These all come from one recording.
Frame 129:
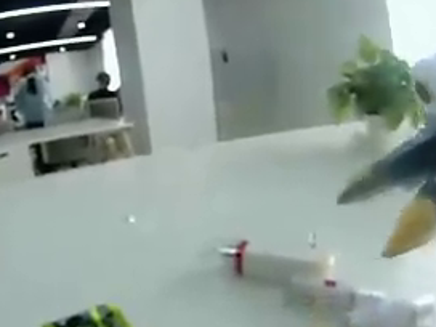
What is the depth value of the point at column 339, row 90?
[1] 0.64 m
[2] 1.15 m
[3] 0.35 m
2
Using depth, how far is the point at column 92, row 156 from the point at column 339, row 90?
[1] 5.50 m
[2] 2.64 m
2
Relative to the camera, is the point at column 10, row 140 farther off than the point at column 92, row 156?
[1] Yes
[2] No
2
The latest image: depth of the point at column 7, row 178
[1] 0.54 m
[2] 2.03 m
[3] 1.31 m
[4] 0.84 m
2
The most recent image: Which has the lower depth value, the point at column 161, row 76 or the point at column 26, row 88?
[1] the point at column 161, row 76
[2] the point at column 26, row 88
1
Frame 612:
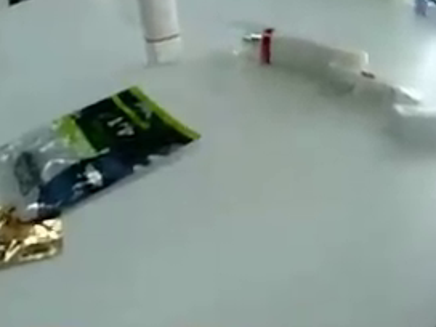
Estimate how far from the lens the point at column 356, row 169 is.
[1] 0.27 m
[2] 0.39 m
1
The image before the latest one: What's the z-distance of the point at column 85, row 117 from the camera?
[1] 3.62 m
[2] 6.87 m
1
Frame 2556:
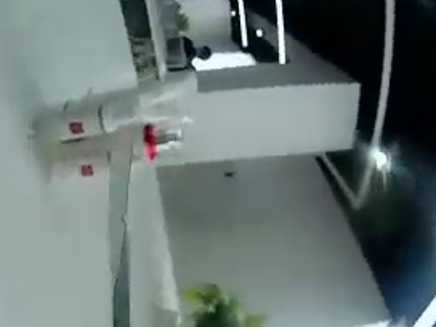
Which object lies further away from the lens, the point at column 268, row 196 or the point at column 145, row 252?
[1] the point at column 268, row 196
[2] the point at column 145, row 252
1
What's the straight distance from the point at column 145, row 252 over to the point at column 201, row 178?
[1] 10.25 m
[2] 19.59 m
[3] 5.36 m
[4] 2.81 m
4
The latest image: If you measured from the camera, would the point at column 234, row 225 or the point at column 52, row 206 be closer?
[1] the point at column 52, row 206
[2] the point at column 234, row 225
1
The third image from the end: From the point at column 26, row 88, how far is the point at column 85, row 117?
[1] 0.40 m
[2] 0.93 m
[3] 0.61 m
2
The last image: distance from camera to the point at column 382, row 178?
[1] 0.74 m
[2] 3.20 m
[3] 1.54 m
2
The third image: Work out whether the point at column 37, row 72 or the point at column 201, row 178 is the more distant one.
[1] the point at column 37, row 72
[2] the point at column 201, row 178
2
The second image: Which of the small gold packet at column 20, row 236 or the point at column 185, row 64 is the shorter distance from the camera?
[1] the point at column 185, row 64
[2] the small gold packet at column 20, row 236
2
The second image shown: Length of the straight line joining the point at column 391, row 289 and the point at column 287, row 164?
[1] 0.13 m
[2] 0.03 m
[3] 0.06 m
1
